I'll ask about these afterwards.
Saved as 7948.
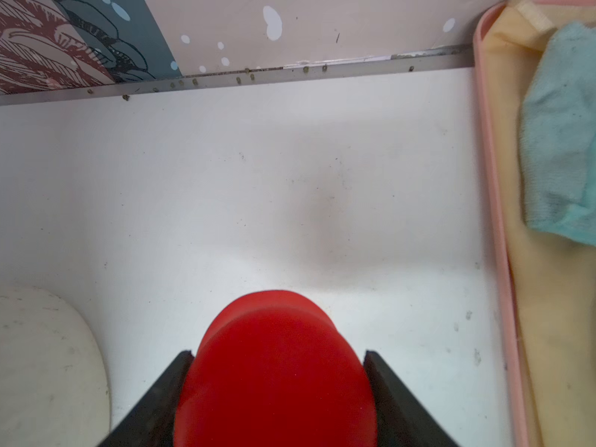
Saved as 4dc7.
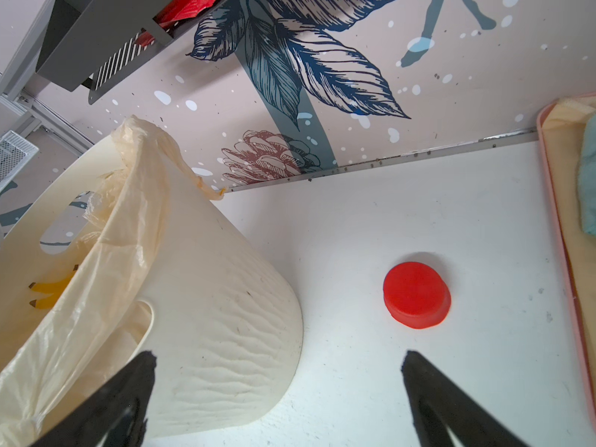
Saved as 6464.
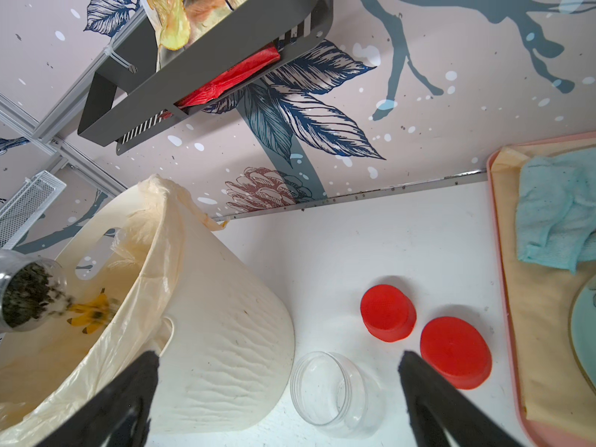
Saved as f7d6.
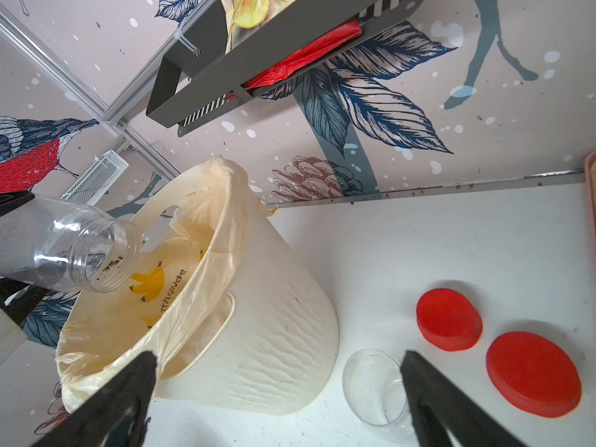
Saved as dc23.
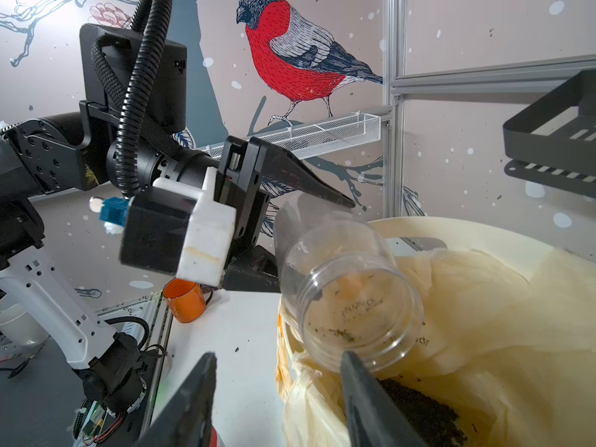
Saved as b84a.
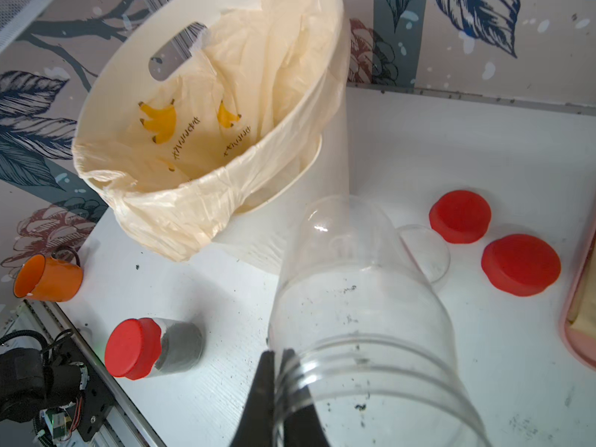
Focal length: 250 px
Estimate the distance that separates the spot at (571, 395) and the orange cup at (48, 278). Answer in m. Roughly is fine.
0.84
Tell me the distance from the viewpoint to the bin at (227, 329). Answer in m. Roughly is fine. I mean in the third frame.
0.28
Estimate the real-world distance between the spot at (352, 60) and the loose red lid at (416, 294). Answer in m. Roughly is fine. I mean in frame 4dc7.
0.31
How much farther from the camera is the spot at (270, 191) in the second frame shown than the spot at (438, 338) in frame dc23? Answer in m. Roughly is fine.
0.20
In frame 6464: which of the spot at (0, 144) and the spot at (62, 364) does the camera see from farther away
spot at (0, 144)
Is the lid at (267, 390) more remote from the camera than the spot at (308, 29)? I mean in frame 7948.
no
